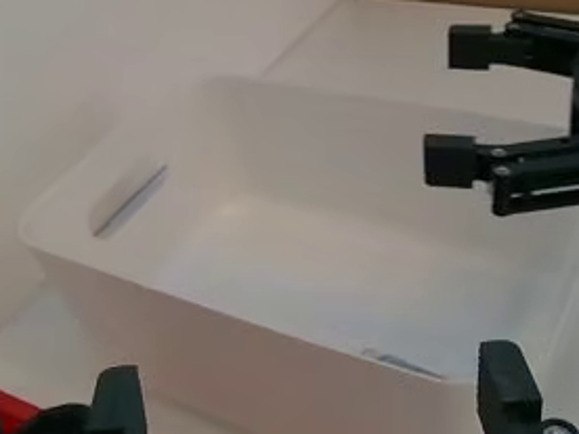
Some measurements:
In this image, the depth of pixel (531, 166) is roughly 279 mm.
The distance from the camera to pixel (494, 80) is 744 mm.
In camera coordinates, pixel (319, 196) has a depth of 590 mm.
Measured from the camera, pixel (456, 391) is 350 mm away.
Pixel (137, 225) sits 569 mm from the camera.
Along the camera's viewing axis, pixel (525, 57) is 344 mm out.
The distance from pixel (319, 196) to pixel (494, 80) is 250 mm.
